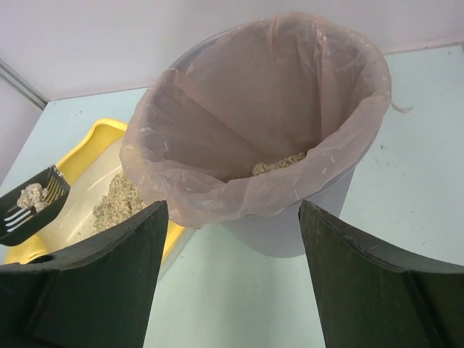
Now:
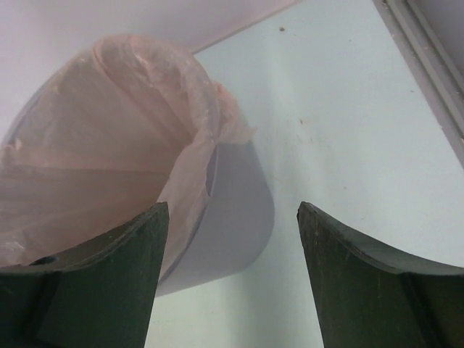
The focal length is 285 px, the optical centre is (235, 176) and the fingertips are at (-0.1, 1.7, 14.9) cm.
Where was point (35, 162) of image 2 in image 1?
[187, 90]
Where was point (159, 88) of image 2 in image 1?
[321, 62]
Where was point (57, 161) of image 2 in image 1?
[199, 97]
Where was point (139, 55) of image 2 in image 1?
[320, 31]
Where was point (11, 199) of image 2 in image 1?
[163, 110]
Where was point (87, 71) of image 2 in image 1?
[257, 34]
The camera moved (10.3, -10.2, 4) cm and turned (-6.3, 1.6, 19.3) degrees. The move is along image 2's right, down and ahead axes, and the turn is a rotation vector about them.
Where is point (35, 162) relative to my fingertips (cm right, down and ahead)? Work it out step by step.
Same point in image 1: (187, 90)
Lens distortion: small
With the camera's turn undone = (187, 90) rotated by (6.3, -1.6, -19.3) degrees = (145, 78)
Shift in x = 145 − 35 = 110 px
Pixels from centre = 145 − 235 = -90 px
Depth = (focal length × move right − pixels from centre × move ahead) ÷ shift = (285 × 10.3 − (-90) × 4) ÷ 110 = (2935.5 − (-360)) ÷ 110 = 3295.5 ÷ 110 = 30.0 cm
Right of the camera ≈ -21.4 cm
Down from the camera ≈ -1.4 cm
From the fingertips = (right, down, depth) − fingertips = (-21.4, -1.4, 30.0) − (-0.1, 1.7, 14.9) = (-21.3, -3.1, 15.1) cm
Between the fingers? no
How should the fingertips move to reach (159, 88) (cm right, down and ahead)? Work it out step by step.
Same point in image 1: (321, 62)
Lens distortion: small
With the camera's turn undone = (321, 62) rotated by (6.3, -1.6, -19.3) degrees = (267, 3)
Shift in x = 267 − 159 = 108 px
Pixels from centre = 267 − 235 = 32 px
Depth = (focal length × move right − pixels from centre × move ahead) ÷ shift = (285 × 10.3 − 32 × 4) ÷ 108 = (2935.5 − 128) ÷ 108 = 2807.5 ÷ 108 = 26.0 cm
Right of the camera = (x − centre x) × depth ÷ focal length = (159 − 235) × 26.0 ÷ 285 = -6.9 cm
Down from the camera = (y − centre y) × depth ÷ focal length = (88 − 176) × 26.0 ÷ 285 = -8.0 cm
From the fingertips = (right, down, depth) − fingertips = (-6.9, -8.0, 26.0) − (-0.1, 1.7, 14.9) = (-6.8, -9.7, 11.1) cm
Between the fingers? no
